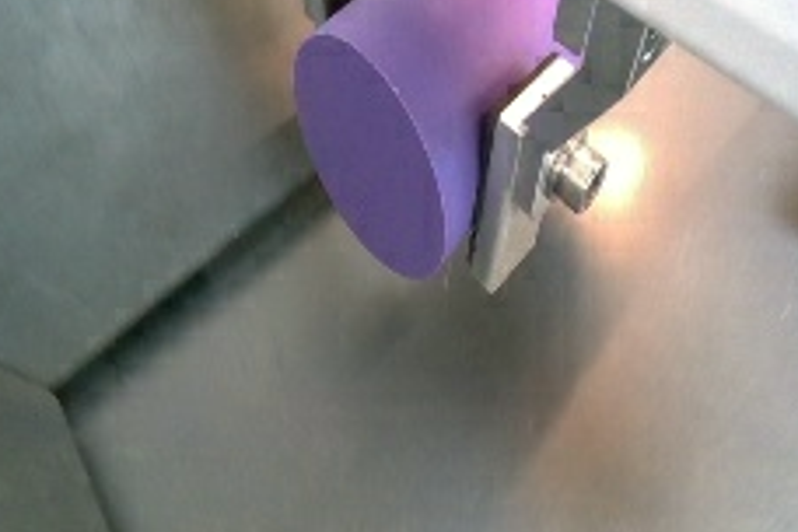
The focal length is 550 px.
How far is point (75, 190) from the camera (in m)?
0.164
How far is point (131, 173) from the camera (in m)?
0.171
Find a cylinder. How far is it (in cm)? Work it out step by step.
Pixel: (397, 92)
Opposite edges: (311, 35), (486, 116)
Size in pixels = sqrt((486 - 311)^2 + (116 - 35)^2) = 193 px
Physical size ≈ 4.2 cm
Distance from the camera = focal length * physical size / size in pixels = 550 * 4.2 / 193 = 12.0 cm
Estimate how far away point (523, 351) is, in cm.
16.6
